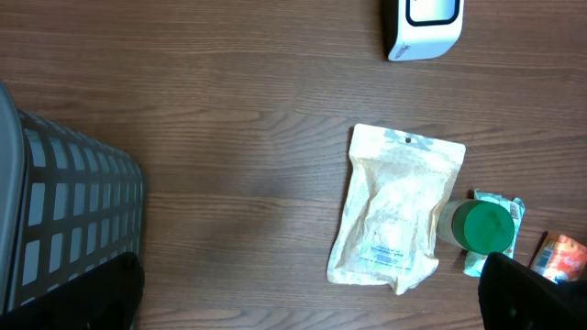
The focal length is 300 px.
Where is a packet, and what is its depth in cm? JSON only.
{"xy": [406, 164], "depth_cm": 41.9}
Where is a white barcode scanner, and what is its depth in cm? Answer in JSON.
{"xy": [423, 22], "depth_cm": 38.5}
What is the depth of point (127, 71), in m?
0.422
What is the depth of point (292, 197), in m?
0.430
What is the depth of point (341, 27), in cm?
44.5
